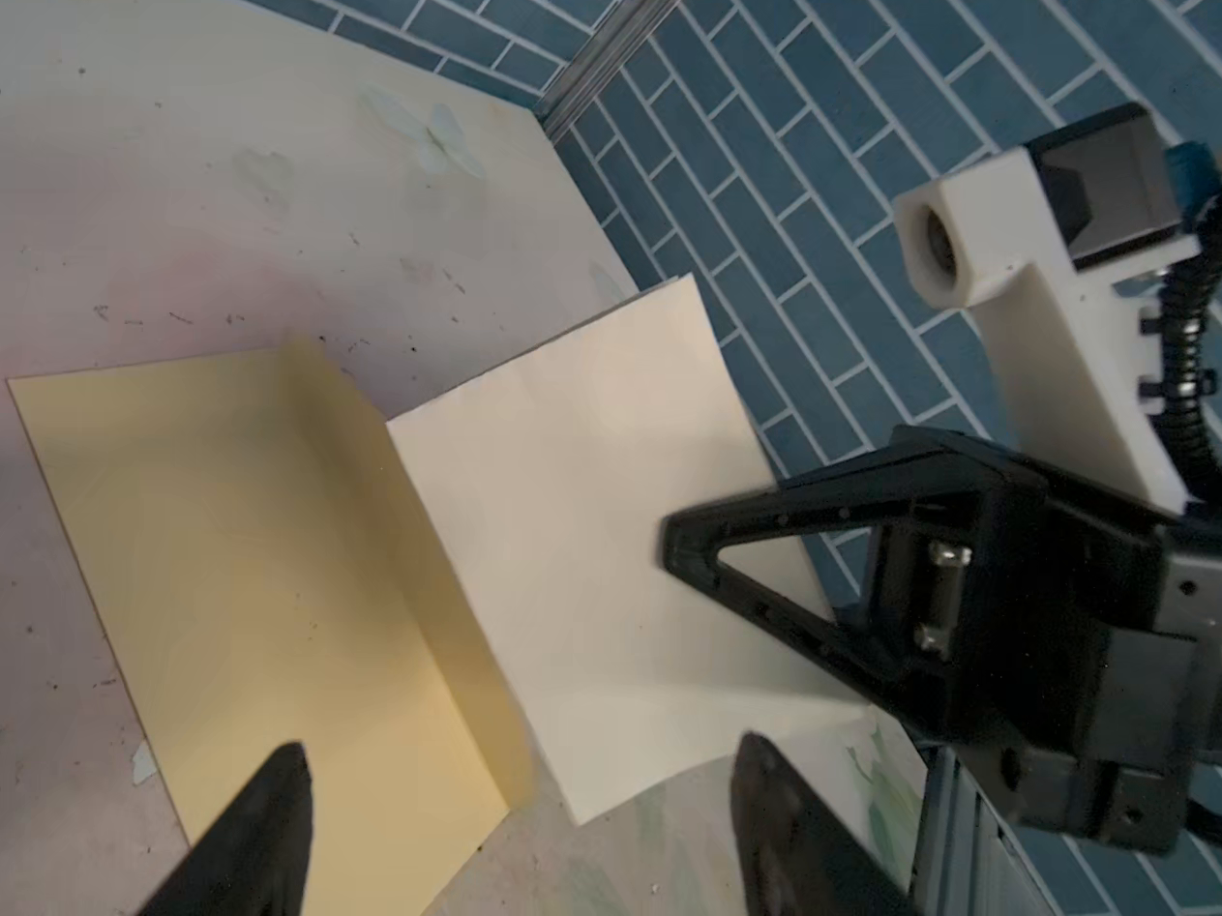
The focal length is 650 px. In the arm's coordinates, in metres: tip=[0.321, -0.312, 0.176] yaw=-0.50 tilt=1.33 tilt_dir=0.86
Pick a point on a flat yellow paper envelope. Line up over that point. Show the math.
Flat yellow paper envelope: at (235, 559)
Spot straight below the gripper: below the image
Offset right in the image ≈ -0.001 m
Offset up in the image ≈ 0.106 m
Image right, in the arm's axes = (cos(yaw), sin(yaw)) = (cos(-0.50), sin(-0.50)) = (0.878, -0.479)
Image up, in the arm's axes = (-sin(yaw), cos(yaw)) = (0.479, 0.878)
Move = offset right * image right + offset up * image up = -0.001 * (0.878, -0.479) + 0.106 * (0.479, 0.878) = (0.050, 0.094) m
Goal = tip + move = (0.321, -0.312) + (0.050, 0.094) = (0.371, -0.218) m
Distance to move = sqrt(0.050^2 + 0.094^2) = 0.106 m
Lined up already (within 0.02 m)? 0.106 >= 0.02, so no
